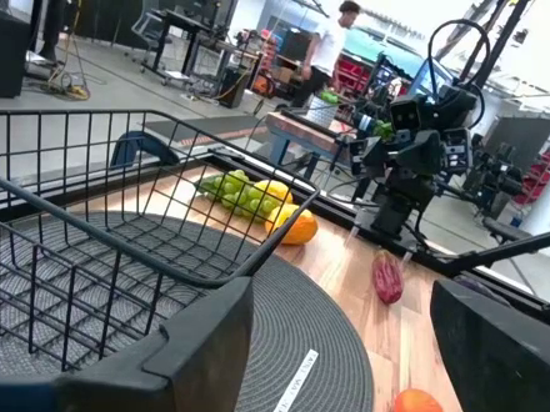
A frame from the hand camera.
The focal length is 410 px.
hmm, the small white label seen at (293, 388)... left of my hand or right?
Left.
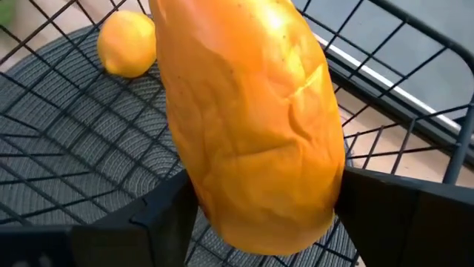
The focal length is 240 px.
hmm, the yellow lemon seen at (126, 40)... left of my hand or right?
Left.
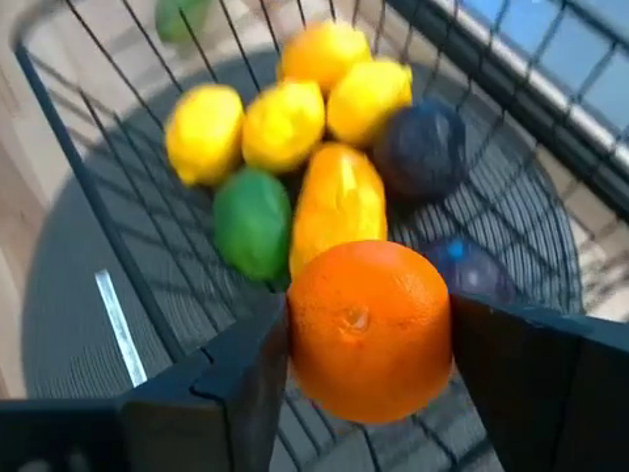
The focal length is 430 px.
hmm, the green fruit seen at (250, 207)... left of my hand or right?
Left.
